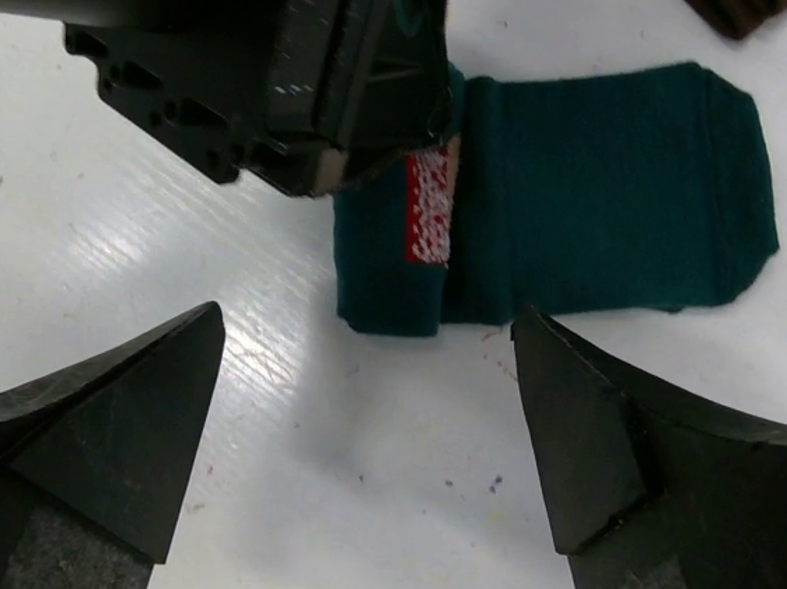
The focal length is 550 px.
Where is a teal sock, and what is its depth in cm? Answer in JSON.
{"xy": [618, 190], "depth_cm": 19.1}
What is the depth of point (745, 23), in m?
0.187
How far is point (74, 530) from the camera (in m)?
0.080
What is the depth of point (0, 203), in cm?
21.6
